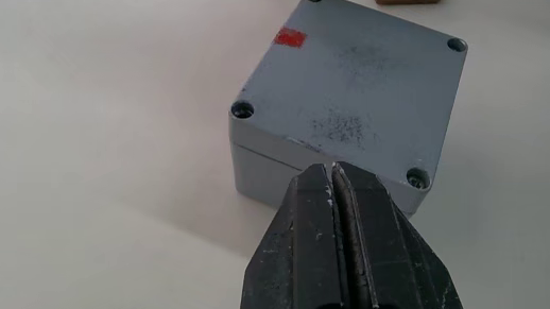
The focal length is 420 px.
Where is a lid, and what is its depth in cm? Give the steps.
Position in the image: (358, 92)
Edges: (259, 64), (447, 125)
Apparent span = √((447 − 259)² + (125 − 64)²) = 198 px
True span ≈ 6.5 cm
Distance = focal length × true span / apparent span = 420 × 6.5 / 198 = 13.8 cm
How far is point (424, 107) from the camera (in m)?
0.14
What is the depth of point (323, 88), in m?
0.14
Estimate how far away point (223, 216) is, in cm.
15.8
